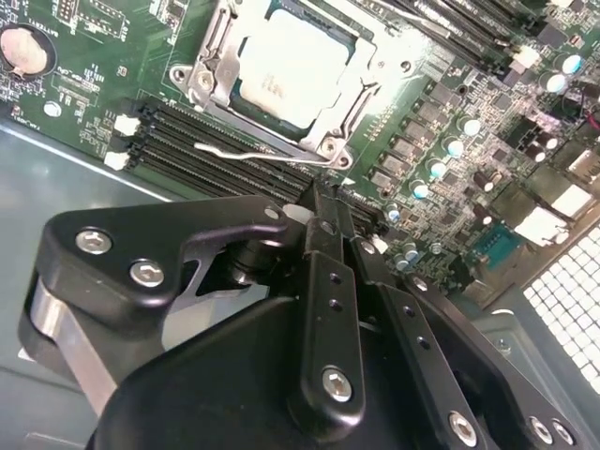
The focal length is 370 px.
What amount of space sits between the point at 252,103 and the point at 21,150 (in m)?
0.119

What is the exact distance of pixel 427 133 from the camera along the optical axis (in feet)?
0.632

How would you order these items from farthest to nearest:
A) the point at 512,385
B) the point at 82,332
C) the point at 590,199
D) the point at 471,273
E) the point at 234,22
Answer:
the point at 471,273 > the point at 590,199 > the point at 234,22 > the point at 512,385 > the point at 82,332

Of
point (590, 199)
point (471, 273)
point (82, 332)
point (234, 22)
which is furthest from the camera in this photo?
point (471, 273)

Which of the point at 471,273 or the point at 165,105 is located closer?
the point at 165,105

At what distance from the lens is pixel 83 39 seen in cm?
17.2

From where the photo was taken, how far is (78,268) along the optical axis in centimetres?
6.4

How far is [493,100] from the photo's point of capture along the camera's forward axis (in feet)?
0.608

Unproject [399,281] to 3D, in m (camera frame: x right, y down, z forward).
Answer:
(0.032, 0.018, 0.116)

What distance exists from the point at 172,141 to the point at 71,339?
0.145 metres

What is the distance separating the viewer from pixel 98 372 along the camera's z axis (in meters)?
0.063

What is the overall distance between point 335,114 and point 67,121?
0.138 meters

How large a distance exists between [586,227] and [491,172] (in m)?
0.052

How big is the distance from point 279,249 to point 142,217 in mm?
41

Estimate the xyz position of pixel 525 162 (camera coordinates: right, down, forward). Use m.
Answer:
(0.125, -0.033, 0.203)

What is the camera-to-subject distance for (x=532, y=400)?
84 mm

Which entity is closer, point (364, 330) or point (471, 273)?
point (364, 330)

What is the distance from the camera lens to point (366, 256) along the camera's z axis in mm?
118

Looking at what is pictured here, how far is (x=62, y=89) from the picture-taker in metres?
0.183

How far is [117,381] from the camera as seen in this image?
0.060 m

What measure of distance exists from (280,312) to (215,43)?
0.446ft

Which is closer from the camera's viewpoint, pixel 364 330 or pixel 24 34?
pixel 364 330

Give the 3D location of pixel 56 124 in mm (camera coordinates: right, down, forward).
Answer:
(-126, -52, 192)
